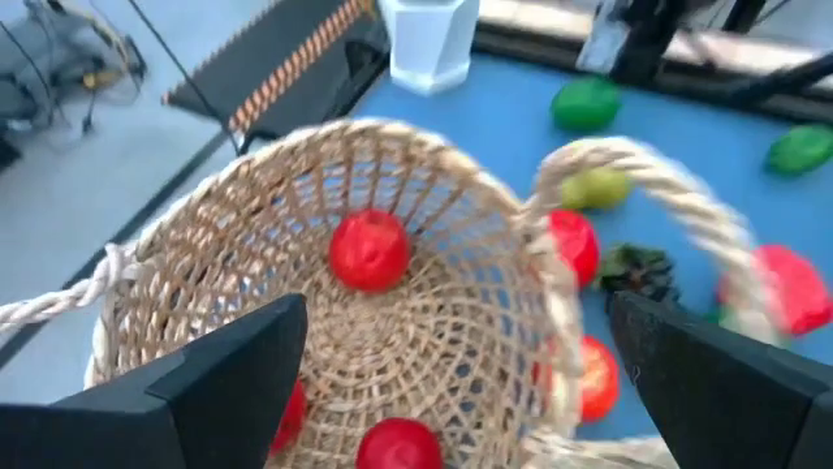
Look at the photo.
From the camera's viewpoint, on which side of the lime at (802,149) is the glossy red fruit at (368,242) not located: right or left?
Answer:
right
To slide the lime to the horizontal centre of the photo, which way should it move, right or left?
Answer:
left
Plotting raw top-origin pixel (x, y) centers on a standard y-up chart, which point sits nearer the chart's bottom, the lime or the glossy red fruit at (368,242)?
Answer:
the lime
